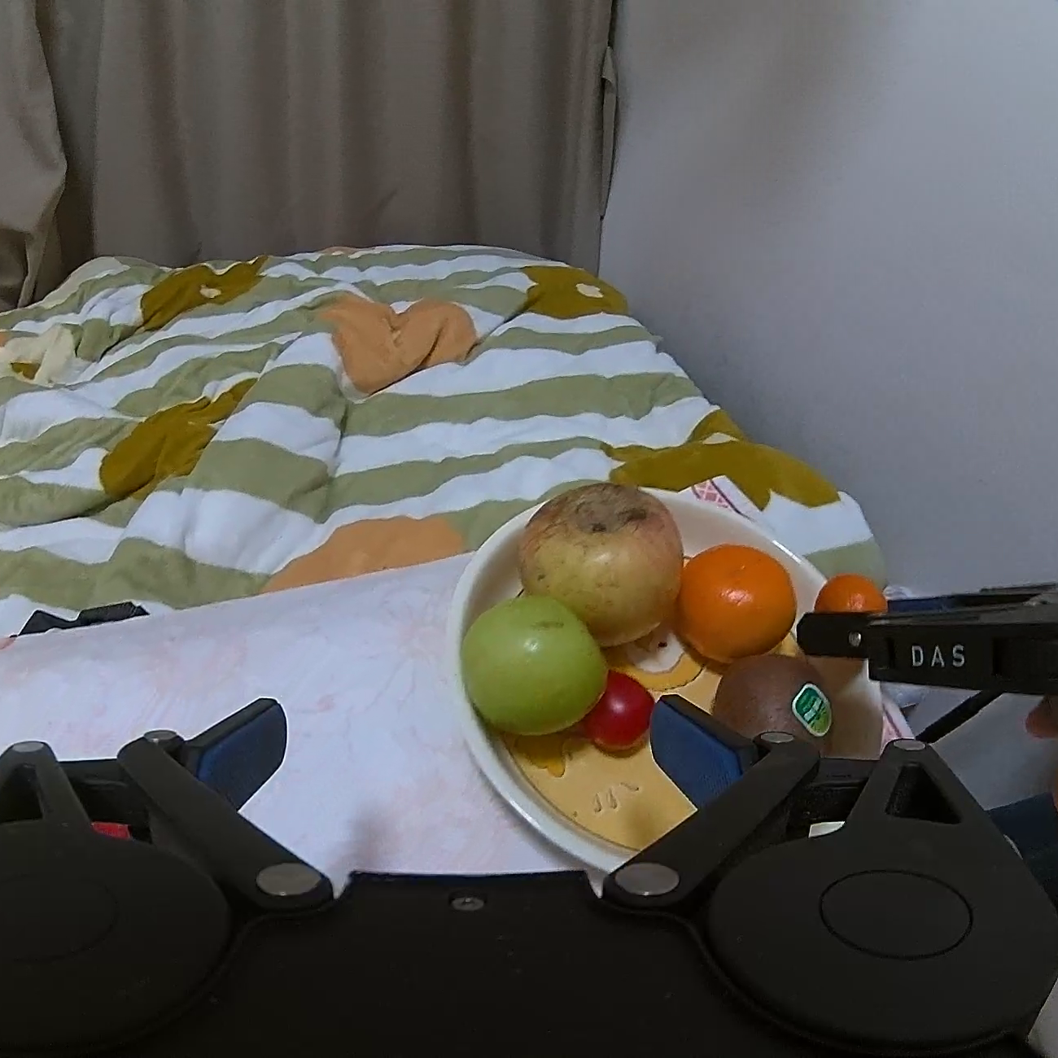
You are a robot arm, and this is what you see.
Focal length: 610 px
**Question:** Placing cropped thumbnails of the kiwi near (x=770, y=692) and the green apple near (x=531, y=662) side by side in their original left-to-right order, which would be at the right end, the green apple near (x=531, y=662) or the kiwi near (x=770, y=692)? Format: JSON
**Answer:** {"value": "the kiwi"}

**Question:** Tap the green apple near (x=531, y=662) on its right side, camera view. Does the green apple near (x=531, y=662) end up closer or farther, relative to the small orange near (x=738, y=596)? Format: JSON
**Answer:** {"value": "farther"}

